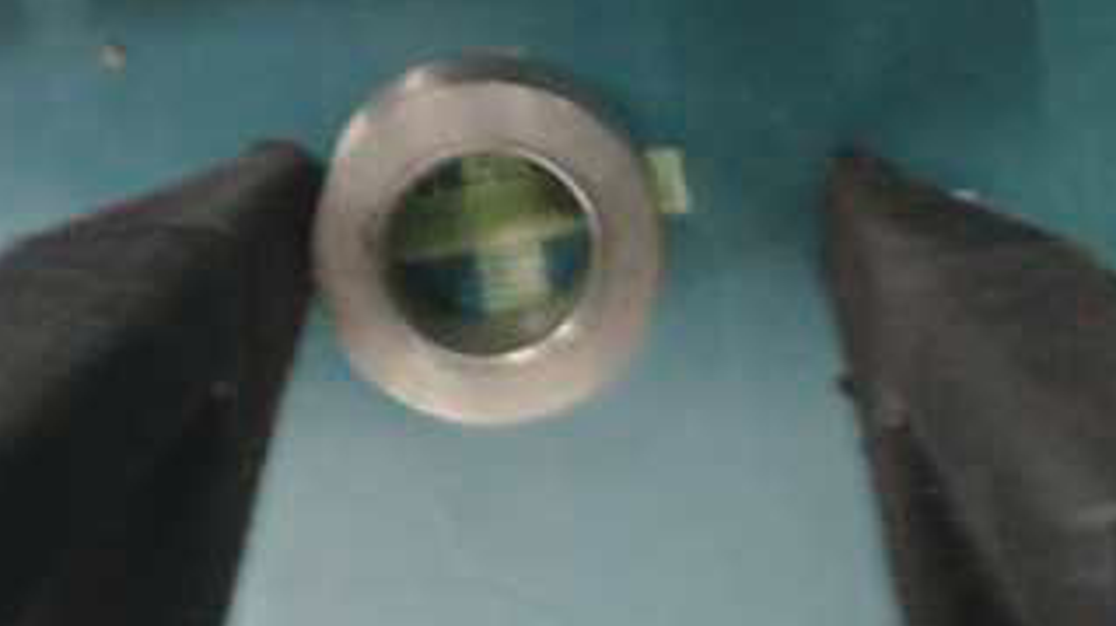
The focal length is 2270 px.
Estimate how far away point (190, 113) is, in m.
0.166
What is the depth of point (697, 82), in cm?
16.7
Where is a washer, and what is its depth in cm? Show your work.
Pixel: (484, 103)
Endpoints: (489, 57), (489, 424)
Apparent span = 424 - 57 = 367 px
Physical span: about 2.7 cm
Depth = focal length * physical span / apparent span = 2270 * 2.7 / 367 = 16.7 cm
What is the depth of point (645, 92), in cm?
16.7
